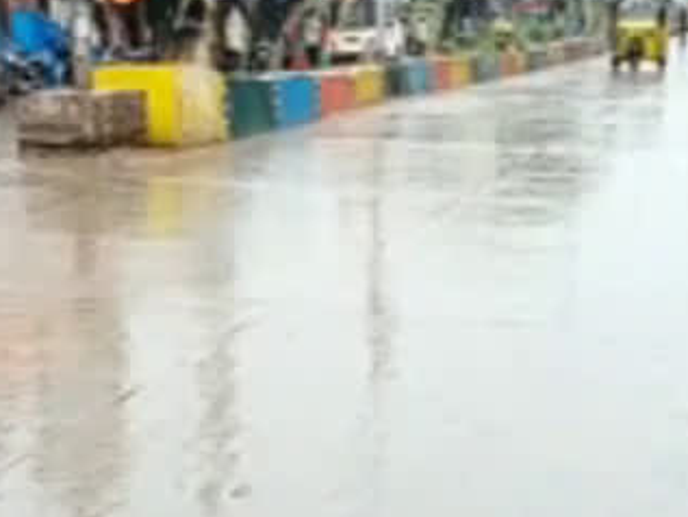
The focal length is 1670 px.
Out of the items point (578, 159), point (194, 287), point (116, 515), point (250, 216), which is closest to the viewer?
point (116, 515)

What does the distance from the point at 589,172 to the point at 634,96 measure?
14.3 meters

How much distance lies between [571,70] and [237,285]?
34.9 metres

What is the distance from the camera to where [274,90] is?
21021 millimetres

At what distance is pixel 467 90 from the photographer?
3217 cm

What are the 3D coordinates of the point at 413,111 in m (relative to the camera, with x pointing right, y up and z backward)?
(1.03, 2.18, -24.81)

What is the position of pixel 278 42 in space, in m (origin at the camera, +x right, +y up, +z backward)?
(-1.32, 4.38, -33.80)

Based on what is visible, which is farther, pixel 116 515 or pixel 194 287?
pixel 194 287

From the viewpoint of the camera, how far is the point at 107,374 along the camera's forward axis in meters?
6.96

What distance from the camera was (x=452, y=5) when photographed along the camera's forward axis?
62.1 meters

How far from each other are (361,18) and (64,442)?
36468mm

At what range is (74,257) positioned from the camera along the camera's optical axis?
398 inches

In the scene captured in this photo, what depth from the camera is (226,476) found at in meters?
5.48

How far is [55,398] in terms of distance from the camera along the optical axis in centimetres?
654

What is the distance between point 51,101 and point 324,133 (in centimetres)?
425

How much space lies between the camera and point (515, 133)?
2041cm

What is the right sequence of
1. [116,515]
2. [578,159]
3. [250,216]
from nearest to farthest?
[116,515] < [250,216] < [578,159]

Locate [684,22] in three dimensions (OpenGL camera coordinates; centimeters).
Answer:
(1370, 947, -6725)

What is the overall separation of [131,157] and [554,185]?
176 inches

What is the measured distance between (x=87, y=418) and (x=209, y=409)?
0.46m

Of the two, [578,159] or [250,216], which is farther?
[578,159]

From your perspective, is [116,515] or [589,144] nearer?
[116,515]

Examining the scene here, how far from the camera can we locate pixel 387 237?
1097 centimetres
